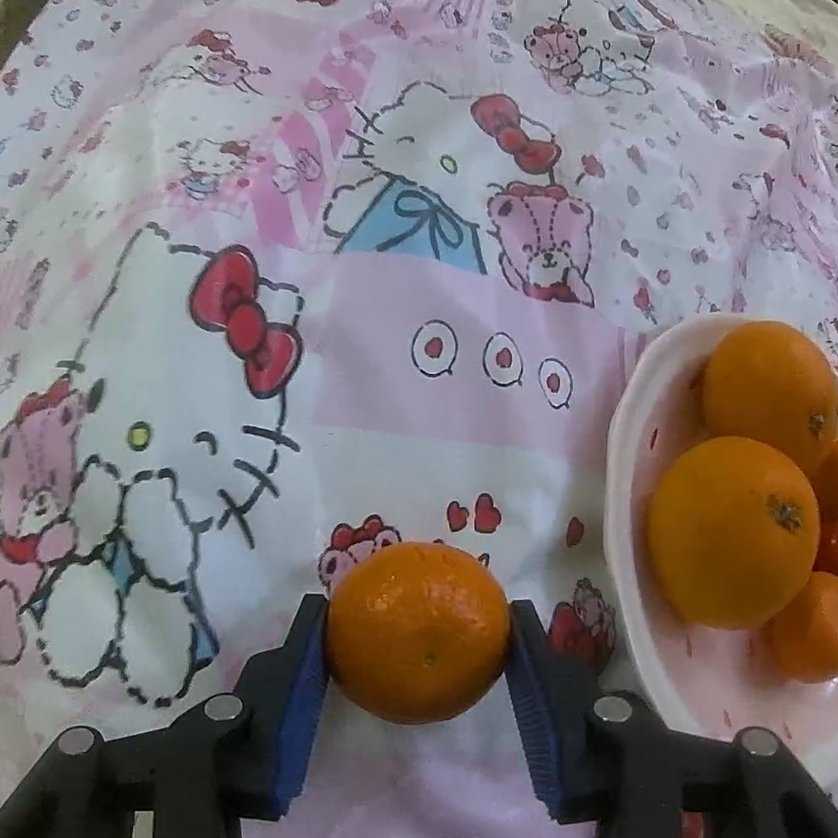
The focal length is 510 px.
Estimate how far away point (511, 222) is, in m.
0.175
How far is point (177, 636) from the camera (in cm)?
11.8
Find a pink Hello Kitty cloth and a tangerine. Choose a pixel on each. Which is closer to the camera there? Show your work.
Pink Hello Kitty cloth: pixel (305, 264), depth ≈ 15.3 cm
Tangerine: pixel (419, 615), depth ≈ 10.1 cm
Comparison: 10.1 < 15.3
Closer to the camera: tangerine
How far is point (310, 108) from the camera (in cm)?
17.0
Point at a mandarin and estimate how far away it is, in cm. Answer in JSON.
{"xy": [768, 384], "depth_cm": 14.5}
